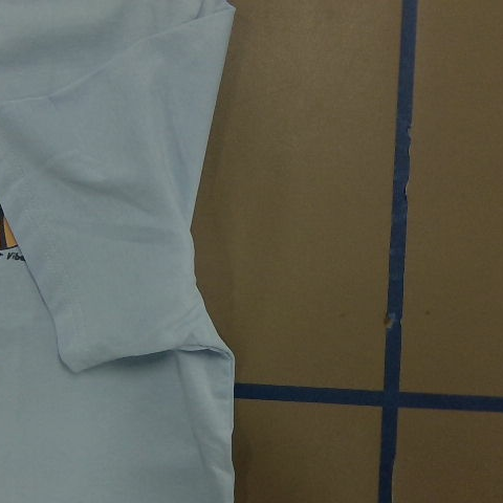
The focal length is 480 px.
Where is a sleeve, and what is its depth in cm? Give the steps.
Location: (92, 162)
Edges: (99, 363), (100, 66)
Apparent size = sqrt((100 - 99)^2 + (363 - 66)^2) = 297 px
Real size: about 19.5 cm
Distance from the camera = focal length * real size / apparent size = 480 * 19.5 / 297 = 31.5 cm
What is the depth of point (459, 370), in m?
0.31
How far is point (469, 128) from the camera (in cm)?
31.5
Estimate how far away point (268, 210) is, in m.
0.32
